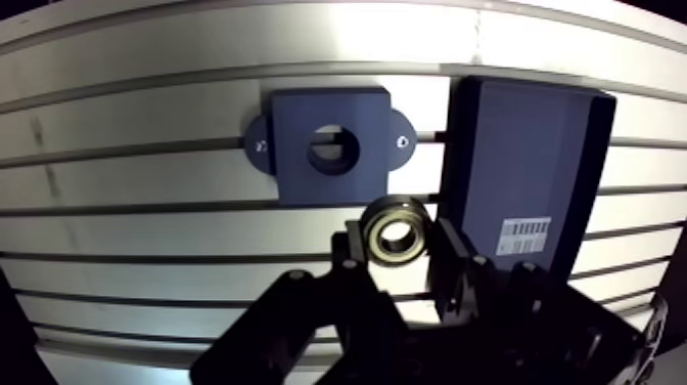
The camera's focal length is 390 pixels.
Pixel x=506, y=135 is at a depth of 0.272 metres.
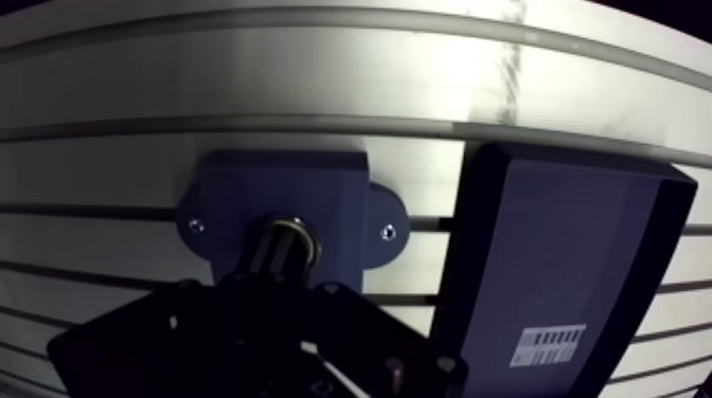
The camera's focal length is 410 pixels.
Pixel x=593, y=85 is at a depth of 0.172 metres.
